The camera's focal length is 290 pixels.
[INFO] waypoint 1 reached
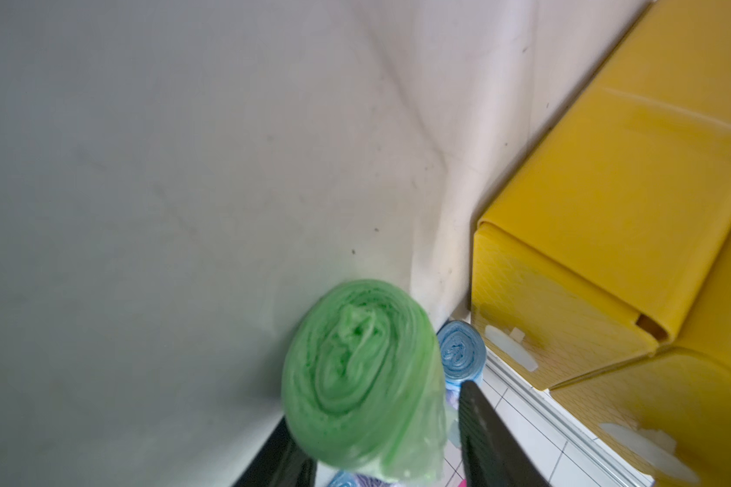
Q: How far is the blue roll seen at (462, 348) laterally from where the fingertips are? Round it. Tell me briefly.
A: Estimate: 5 centimetres right.
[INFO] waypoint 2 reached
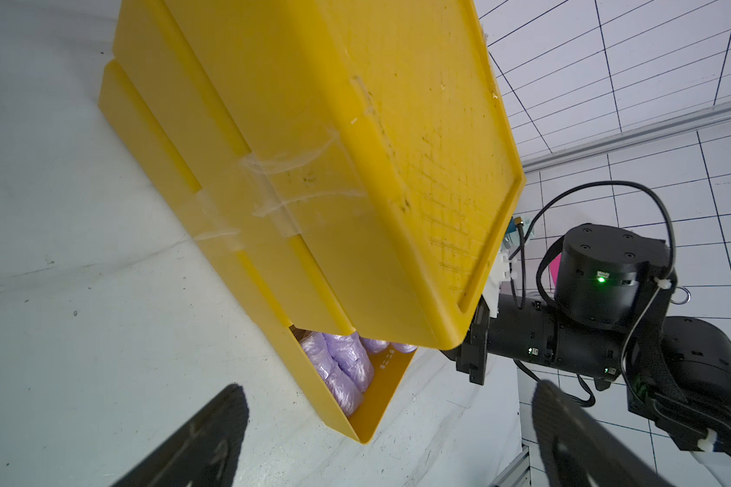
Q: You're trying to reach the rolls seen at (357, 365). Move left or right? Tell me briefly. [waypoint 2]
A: Going by the photo, left.
